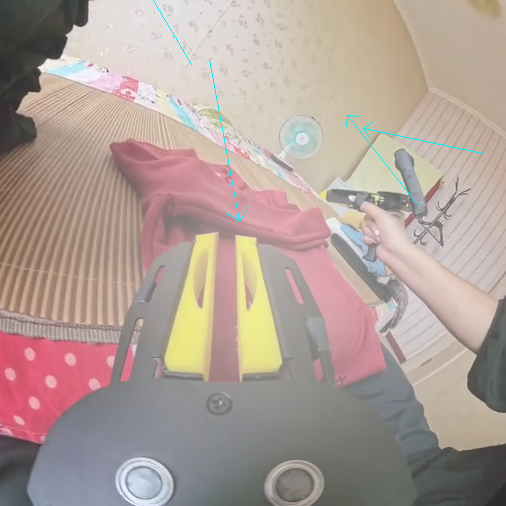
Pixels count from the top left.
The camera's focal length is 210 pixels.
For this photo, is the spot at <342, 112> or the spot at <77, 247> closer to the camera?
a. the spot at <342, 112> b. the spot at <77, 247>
b.
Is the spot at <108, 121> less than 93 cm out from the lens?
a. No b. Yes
b.
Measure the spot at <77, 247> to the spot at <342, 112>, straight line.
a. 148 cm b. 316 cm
b.
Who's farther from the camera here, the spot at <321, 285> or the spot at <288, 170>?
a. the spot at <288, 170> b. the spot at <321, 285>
a.
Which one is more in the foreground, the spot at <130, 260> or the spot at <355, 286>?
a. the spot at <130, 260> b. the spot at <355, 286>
a.
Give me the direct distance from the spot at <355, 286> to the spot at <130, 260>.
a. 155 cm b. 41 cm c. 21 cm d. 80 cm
d.
